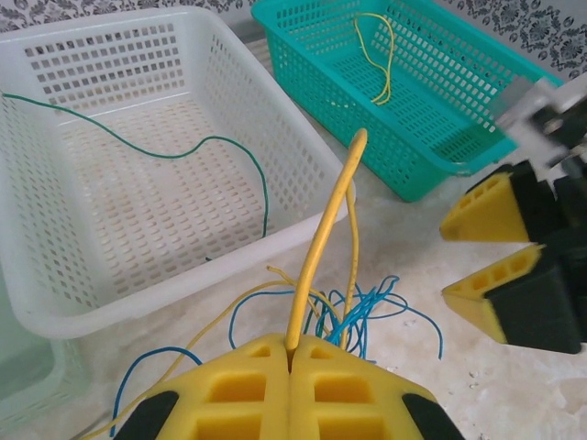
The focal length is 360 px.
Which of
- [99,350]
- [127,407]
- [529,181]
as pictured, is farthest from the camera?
[99,350]

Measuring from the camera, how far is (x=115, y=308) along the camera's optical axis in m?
0.229

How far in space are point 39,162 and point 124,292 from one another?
155mm

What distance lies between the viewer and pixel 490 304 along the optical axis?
191 millimetres

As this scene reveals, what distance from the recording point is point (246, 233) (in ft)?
1.268

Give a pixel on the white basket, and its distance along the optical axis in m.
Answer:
[184,284], 0.243 m

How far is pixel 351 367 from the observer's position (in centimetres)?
7.4

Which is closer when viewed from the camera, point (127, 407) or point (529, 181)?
point (529, 181)

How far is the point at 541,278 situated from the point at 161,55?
0.461m

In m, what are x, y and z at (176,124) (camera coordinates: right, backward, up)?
(-0.142, -0.461, 0.127)

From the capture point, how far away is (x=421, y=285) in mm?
383

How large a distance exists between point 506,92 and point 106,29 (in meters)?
0.413

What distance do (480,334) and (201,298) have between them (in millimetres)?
280

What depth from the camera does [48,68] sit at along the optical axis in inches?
15.63

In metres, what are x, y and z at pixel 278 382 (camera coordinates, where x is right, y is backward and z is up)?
(-0.002, -0.068, -0.030)

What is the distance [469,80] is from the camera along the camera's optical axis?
1.690ft

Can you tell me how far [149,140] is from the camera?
0.440m

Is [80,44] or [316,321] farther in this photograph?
[80,44]

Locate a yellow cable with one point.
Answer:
(321, 247)
